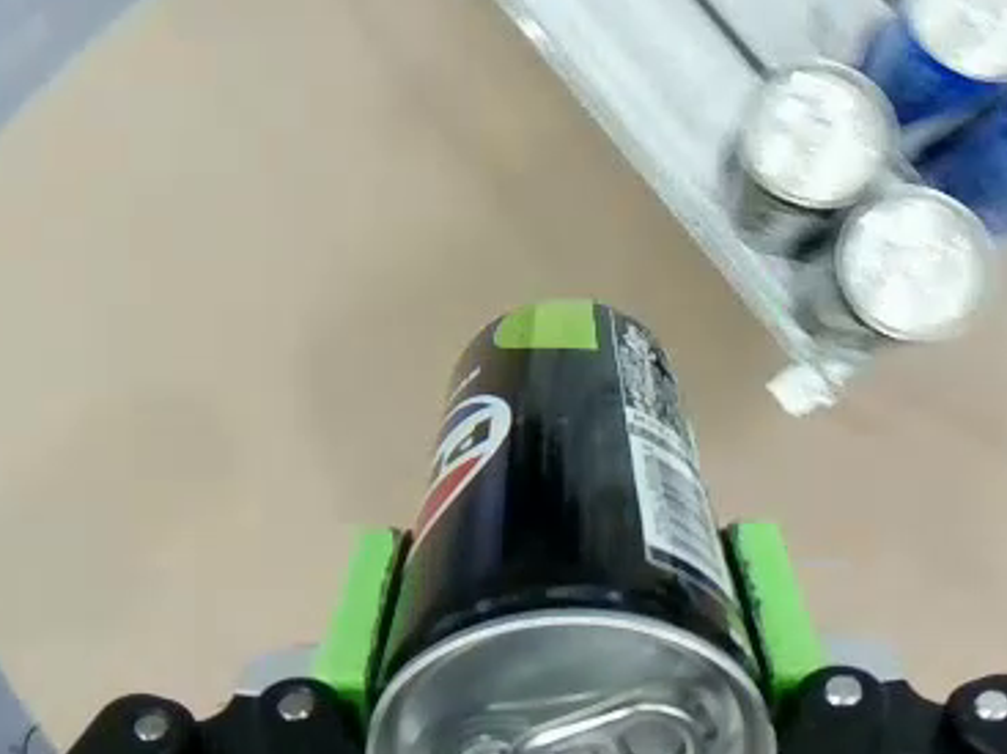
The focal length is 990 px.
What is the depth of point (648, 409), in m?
0.155
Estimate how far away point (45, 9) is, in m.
1.472
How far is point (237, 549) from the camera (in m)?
0.449
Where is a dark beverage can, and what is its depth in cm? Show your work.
Pixel: (816, 143)
Opposite edges: (750, 104), (851, 205)
Apparent span = √((851 - 750)² + (205 - 104)²) = 143 px
True span ≈ 4.8 cm
Distance = focal length · true span / apparent span = 990 · 4.8 / 143 = 33.2 cm
